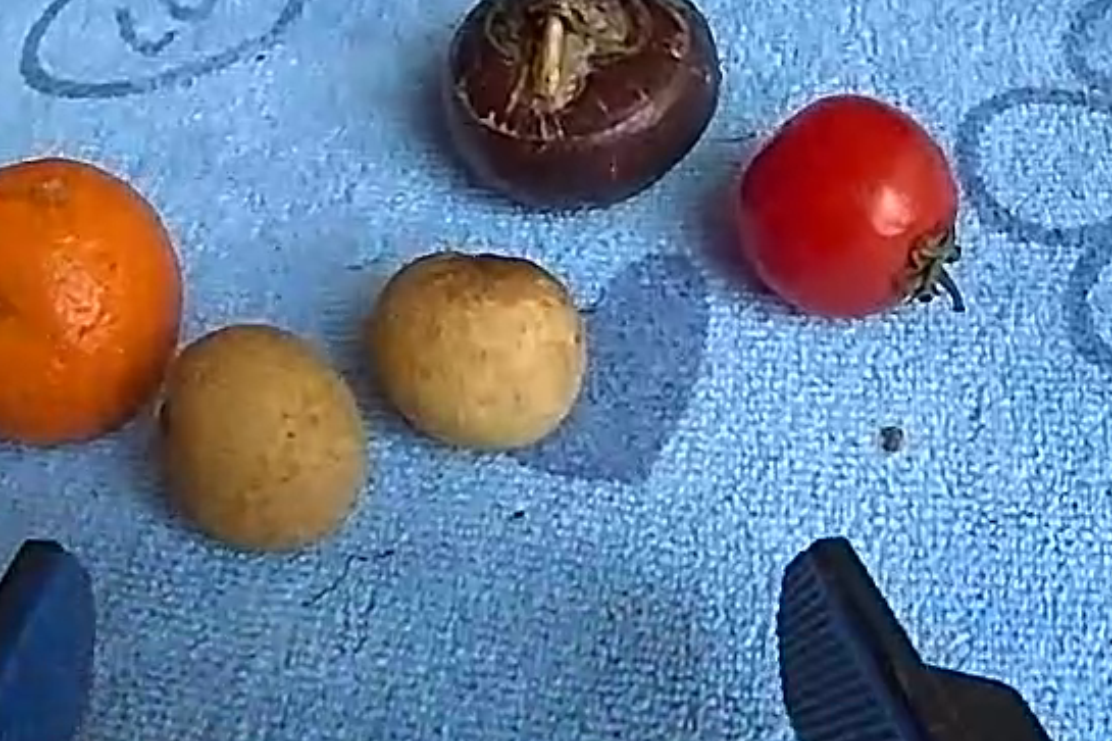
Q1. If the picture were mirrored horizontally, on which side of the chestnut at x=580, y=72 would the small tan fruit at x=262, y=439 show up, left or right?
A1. right

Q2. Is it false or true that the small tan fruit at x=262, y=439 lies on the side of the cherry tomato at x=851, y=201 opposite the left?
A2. false

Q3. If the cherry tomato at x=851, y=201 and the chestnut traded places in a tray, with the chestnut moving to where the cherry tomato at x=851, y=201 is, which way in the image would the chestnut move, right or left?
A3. right

